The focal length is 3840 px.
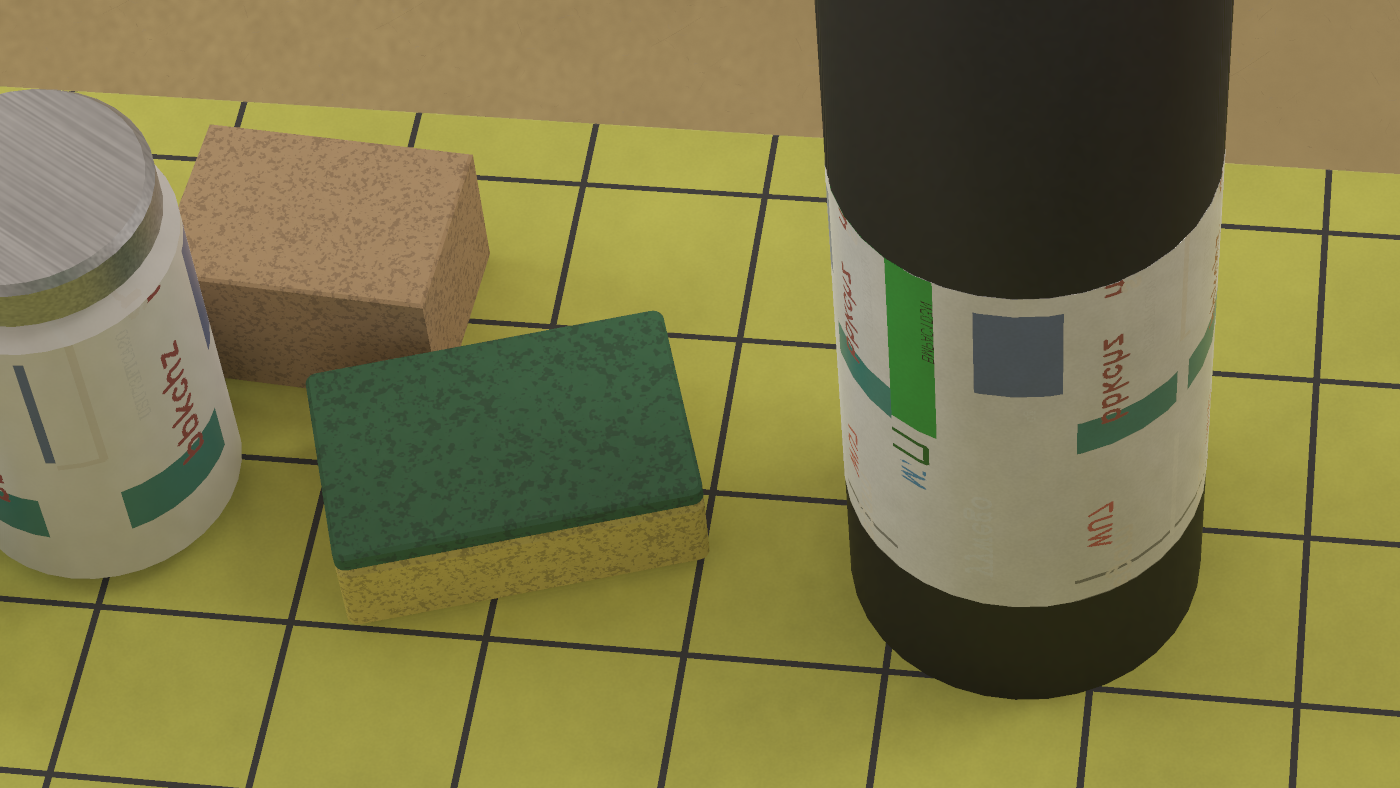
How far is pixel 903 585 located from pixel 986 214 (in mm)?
151

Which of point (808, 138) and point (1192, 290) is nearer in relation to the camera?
point (1192, 290)

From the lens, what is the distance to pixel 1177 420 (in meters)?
0.877

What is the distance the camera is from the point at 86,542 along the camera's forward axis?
0.963 meters

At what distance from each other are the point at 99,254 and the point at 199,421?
0.246 feet

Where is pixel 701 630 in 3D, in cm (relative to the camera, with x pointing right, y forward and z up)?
(0.0, 96.0, -5.9)

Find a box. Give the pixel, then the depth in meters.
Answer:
(330,250), 0.990 meters

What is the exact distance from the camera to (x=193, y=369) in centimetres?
94.5

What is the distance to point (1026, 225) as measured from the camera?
2.623 ft

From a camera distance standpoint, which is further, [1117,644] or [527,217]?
[527,217]

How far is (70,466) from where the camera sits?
93.8cm

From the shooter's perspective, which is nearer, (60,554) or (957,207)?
(957,207)

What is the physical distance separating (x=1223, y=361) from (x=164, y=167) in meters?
0.299

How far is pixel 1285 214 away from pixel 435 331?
231 millimetres

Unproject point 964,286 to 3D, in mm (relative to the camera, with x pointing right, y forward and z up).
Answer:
(56, 819, 23)

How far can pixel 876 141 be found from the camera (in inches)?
31.48

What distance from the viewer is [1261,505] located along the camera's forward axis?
3.187 feet

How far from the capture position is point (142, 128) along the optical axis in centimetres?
107.8
